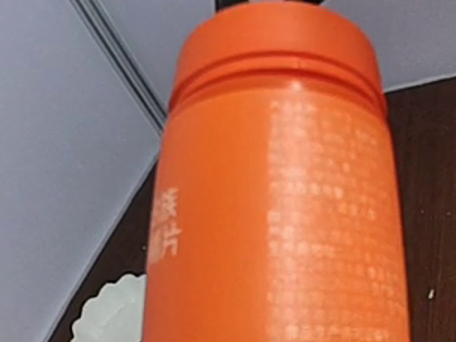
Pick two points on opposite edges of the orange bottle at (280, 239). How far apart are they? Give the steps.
Physical span ≈ 4.6 cm
Opposite edges: (150, 239), (401, 239)
Span in pixels = 401 − 150 = 251 px
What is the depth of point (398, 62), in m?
0.776
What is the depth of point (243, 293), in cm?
7.5
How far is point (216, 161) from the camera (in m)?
0.088
